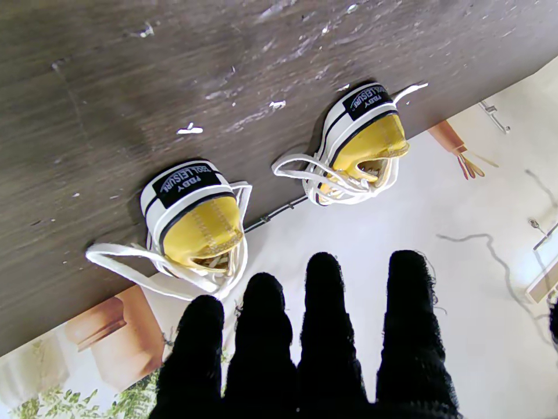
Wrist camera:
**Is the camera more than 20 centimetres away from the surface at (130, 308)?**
Yes.

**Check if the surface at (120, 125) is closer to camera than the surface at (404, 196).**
Yes.

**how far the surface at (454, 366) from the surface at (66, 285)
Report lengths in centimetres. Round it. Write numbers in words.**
Fifty-four centimetres.

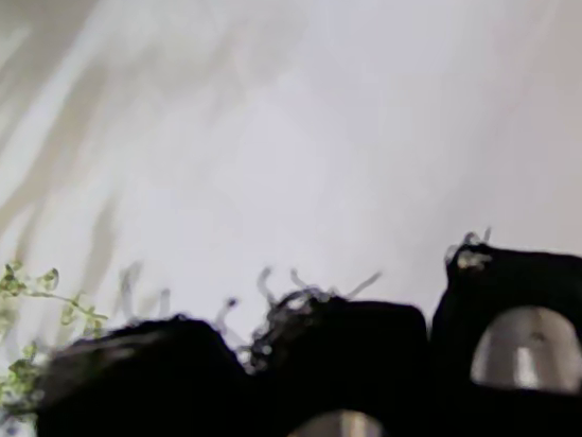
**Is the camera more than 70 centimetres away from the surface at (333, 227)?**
No.

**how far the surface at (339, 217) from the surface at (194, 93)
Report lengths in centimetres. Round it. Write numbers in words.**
Twelve centimetres.

